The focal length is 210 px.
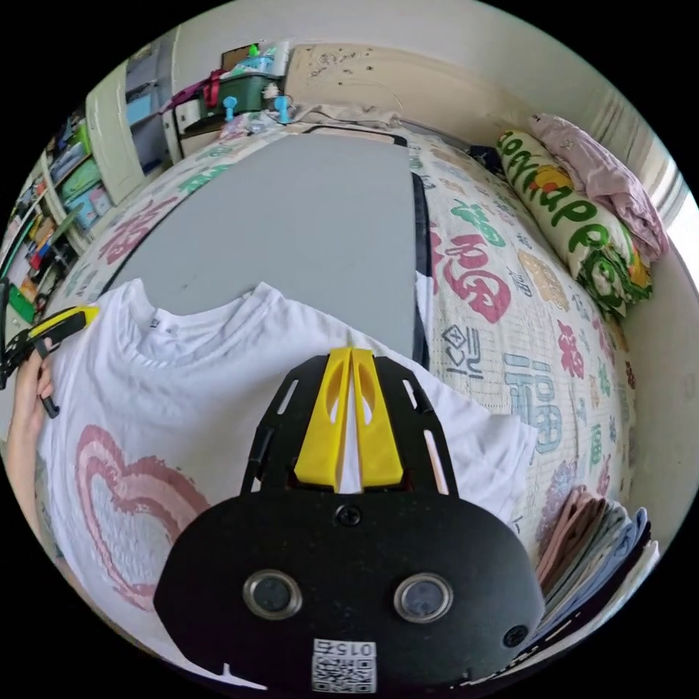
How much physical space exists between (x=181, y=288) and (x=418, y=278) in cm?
40.2

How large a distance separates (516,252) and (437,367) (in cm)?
57.0

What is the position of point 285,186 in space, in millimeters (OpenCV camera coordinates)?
(-164, -412, 420)

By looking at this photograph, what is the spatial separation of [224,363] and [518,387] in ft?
1.54

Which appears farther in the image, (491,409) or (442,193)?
(442,193)

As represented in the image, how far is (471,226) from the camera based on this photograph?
48.2 centimetres

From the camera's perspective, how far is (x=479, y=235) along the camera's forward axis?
0.47 m

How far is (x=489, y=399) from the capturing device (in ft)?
0.92

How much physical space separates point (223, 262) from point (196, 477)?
1.063 ft

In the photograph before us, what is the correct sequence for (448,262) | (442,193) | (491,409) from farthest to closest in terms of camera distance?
1. (442,193)
2. (448,262)
3. (491,409)

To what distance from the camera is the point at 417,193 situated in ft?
1.58

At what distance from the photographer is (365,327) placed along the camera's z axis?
27.9cm

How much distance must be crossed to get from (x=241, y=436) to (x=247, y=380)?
0.07m

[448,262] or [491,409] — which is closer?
[491,409]

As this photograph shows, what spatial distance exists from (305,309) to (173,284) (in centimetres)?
25.4

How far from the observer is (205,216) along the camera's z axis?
1.175 feet

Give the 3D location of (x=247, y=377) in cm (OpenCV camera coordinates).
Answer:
(-12.3, 3.3, 23.1)

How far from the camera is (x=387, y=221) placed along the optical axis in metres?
0.39

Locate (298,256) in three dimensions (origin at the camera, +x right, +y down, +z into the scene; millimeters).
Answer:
(-84, -152, 318)

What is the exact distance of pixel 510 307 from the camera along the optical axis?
0.37 m

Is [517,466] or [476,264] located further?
[476,264]

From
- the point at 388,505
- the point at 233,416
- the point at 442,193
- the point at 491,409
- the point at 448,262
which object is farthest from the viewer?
the point at 442,193

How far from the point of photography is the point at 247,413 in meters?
0.21
